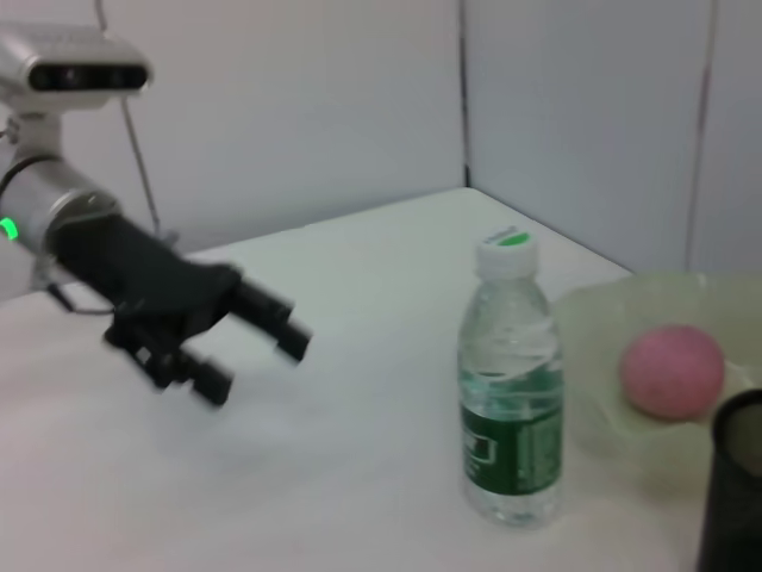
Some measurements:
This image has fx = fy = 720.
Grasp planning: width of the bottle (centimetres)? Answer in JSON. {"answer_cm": 6}
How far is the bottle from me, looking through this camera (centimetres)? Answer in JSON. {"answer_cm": 38}
